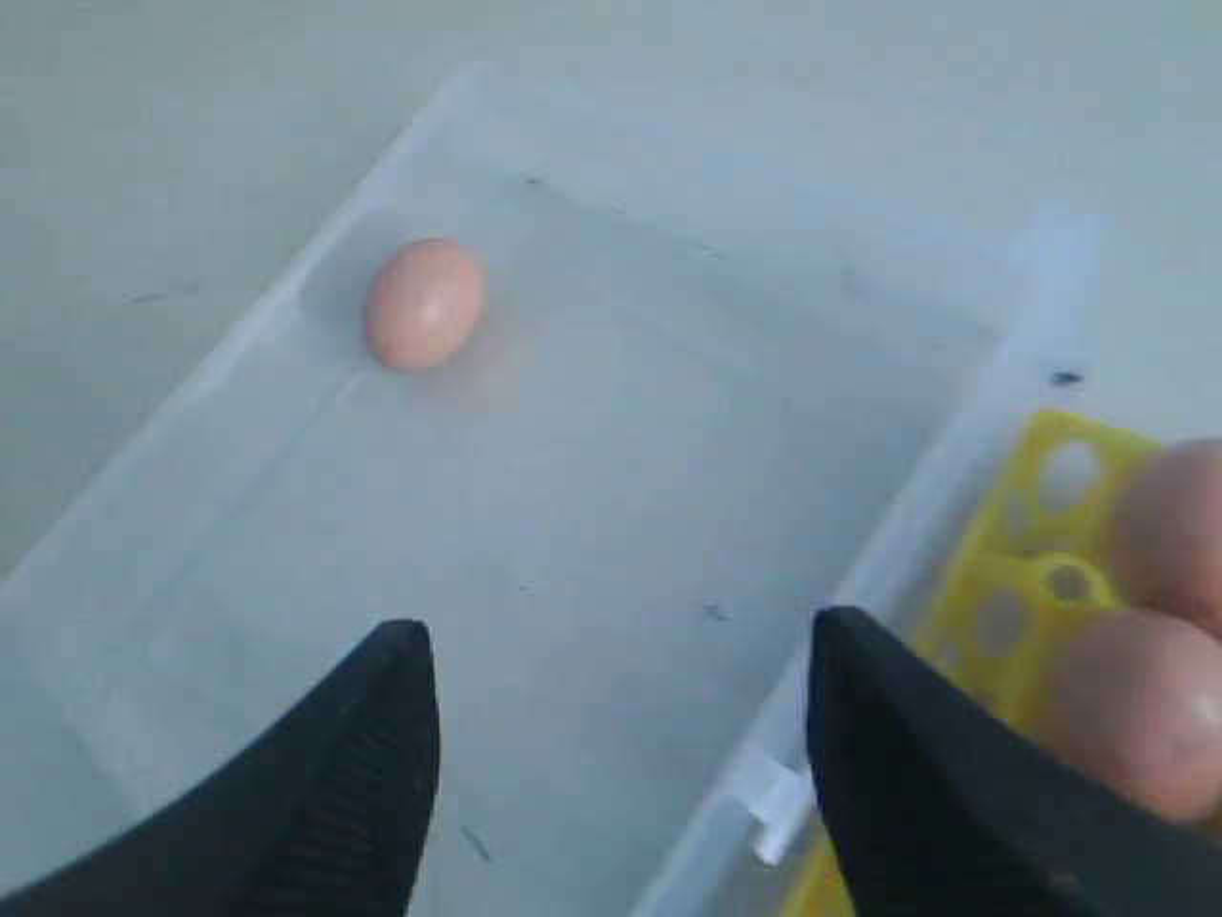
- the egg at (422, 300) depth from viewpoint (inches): 13.7
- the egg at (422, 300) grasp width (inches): 1.7
